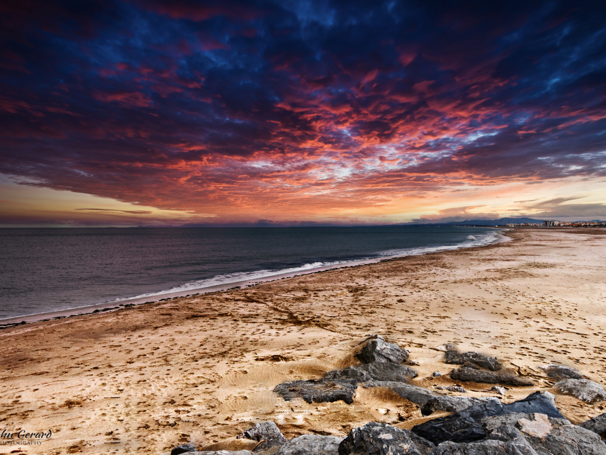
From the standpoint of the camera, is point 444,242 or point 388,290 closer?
point 388,290

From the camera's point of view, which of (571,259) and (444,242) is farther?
(444,242)

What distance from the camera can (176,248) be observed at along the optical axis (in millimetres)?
69576

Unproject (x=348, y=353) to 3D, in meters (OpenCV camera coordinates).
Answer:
(1.34, 3.66, 7.98)

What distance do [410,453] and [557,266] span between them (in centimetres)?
2895

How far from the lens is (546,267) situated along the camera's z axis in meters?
22.6

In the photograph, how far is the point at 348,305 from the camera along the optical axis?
47.4ft

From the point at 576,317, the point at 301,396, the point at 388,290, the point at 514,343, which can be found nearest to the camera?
the point at 301,396

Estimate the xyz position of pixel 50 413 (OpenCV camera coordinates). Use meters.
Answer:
(-5.26, 3.90, 6.12)

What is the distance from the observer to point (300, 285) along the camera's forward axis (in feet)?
69.9

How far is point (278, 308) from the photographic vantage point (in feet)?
48.3

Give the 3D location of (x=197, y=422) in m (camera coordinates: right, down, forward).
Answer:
(-1.96, 3.65, 5.31)

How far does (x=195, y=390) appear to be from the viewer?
21.8 feet

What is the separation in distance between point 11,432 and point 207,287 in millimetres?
18690

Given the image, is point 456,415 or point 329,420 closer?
point 456,415

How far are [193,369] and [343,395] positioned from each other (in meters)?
4.49

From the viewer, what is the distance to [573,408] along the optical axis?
15.8 feet

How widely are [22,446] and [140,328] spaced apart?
8280 mm

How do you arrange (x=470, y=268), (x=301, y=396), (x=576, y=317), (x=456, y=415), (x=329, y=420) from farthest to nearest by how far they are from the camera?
(x=470, y=268), (x=576, y=317), (x=301, y=396), (x=329, y=420), (x=456, y=415)

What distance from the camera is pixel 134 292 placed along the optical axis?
77.2 feet

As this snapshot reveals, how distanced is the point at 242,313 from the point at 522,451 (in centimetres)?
1268

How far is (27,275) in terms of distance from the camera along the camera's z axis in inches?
1249

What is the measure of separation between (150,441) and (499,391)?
6.70 m
